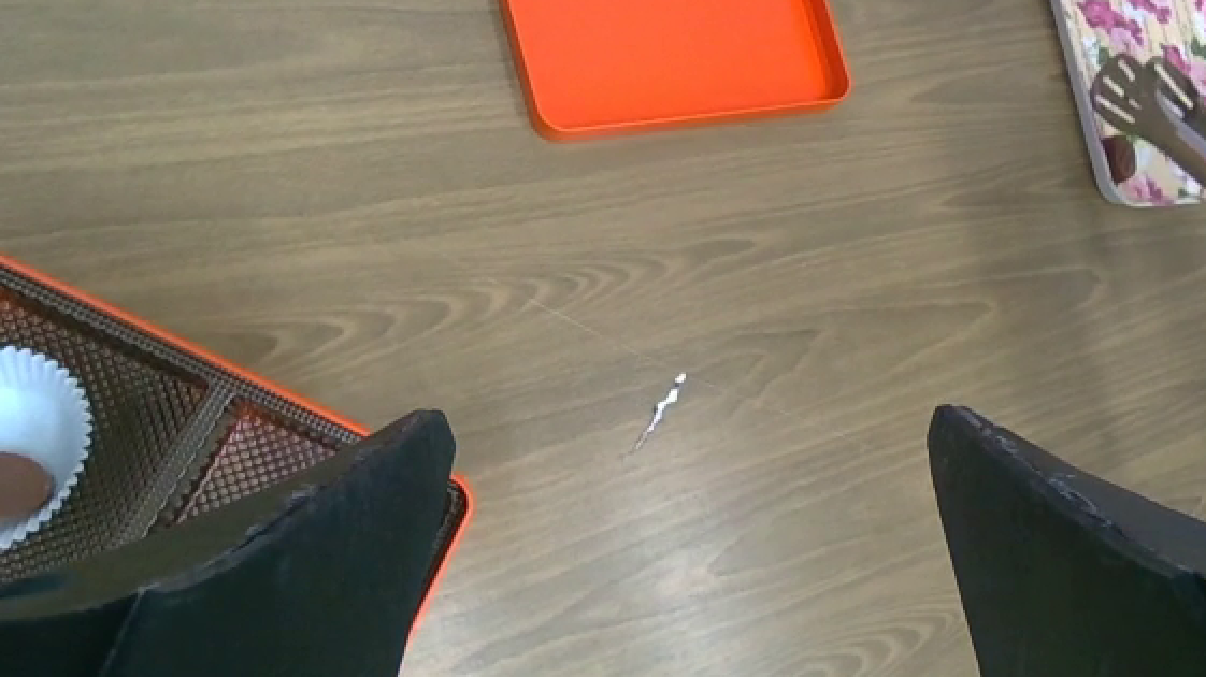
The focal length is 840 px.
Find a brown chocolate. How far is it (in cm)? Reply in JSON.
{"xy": [26, 486], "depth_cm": 30.7}
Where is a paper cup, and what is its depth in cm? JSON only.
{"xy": [46, 411], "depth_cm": 31.3}
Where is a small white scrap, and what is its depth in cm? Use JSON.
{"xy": [661, 407], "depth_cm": 44.3}
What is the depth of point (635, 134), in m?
0.47
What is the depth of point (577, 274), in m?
0.44
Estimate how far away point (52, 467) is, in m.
0.31
